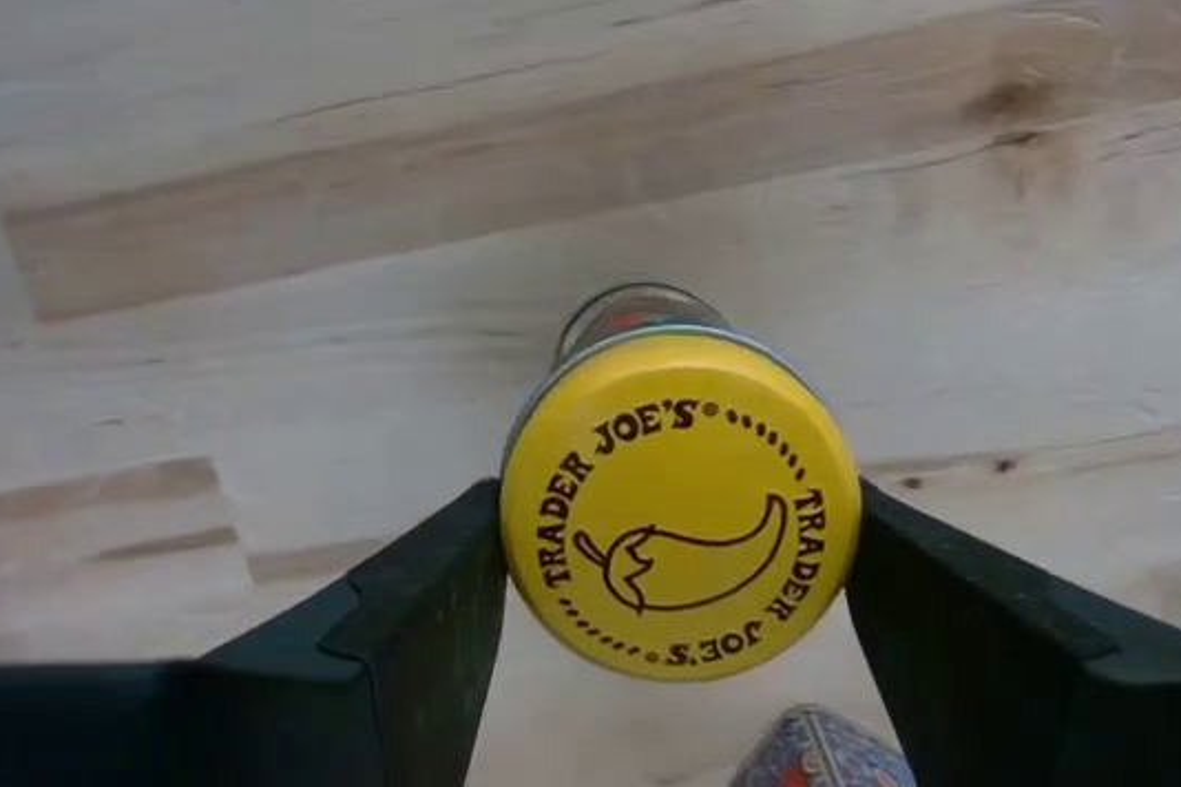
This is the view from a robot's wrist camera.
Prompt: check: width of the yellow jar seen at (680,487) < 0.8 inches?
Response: No

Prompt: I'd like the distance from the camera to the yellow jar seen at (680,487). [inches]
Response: 3.6 inches

